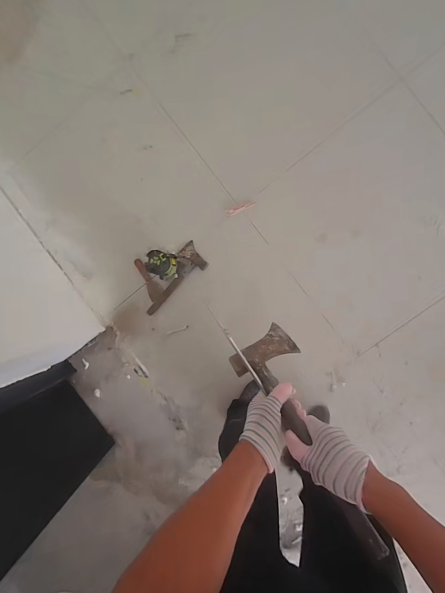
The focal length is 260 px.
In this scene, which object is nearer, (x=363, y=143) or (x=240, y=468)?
(x=240, y=468)

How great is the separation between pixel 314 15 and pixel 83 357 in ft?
5.86

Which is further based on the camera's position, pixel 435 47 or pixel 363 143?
pixel 363 143

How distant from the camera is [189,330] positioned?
116.8 centimetres

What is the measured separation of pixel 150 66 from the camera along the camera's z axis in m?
1.21

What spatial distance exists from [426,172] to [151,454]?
5.472ft

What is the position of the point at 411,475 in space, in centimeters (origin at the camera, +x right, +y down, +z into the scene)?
(79.4, 75.5, 110.7)

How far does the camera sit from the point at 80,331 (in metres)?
1.20

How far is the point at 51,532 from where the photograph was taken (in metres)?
1.03

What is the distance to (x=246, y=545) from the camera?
0.52m

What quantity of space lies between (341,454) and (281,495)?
1.04 metres

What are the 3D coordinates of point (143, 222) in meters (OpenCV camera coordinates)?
(-0.351, -0.328, 1.165)

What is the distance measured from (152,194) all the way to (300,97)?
0.85m

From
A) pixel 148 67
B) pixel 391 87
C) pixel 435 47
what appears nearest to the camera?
pixel 435 47

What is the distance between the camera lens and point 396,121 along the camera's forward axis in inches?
41.63

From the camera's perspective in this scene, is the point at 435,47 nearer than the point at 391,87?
Yes

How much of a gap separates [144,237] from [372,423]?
1.26 metres

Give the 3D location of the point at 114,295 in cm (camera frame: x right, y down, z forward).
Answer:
(-48.7, -0.5, 117.9)

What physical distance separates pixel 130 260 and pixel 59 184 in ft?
1.52

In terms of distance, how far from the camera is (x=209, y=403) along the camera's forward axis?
117.2 centimetres

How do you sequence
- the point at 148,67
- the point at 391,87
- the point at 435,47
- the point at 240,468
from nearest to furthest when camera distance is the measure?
the point at 240,468 → the point at 435,47 → the point at 391,87 → the point at 148,67

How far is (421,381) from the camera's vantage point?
111.5 cm

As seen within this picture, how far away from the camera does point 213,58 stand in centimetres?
124.4
